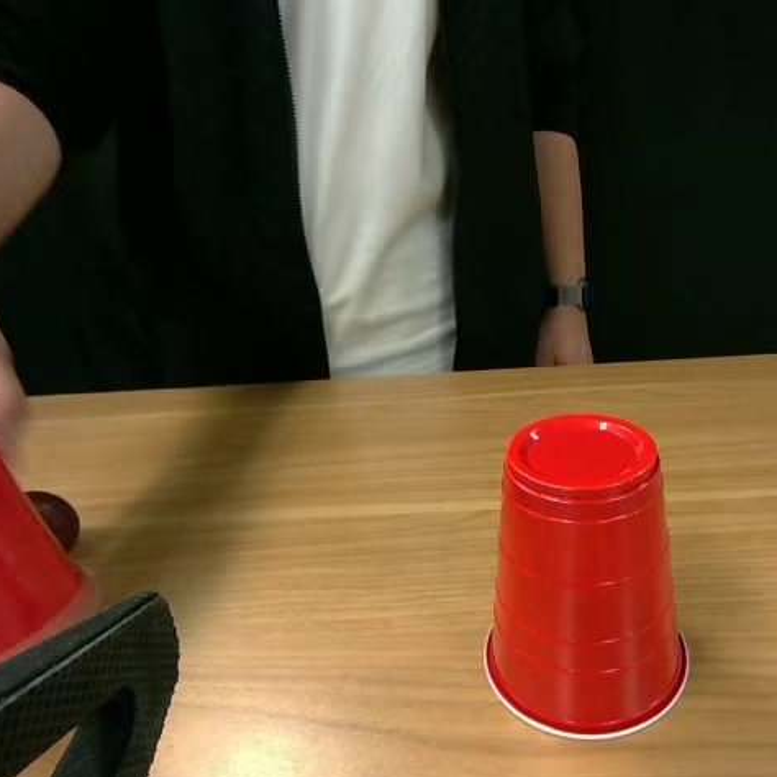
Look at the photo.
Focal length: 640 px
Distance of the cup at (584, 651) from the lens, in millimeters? Approx. 258 mm.
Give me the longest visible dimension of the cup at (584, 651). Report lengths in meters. Approx. 0.14 m.
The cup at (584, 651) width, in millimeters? Approx. 74 mm.
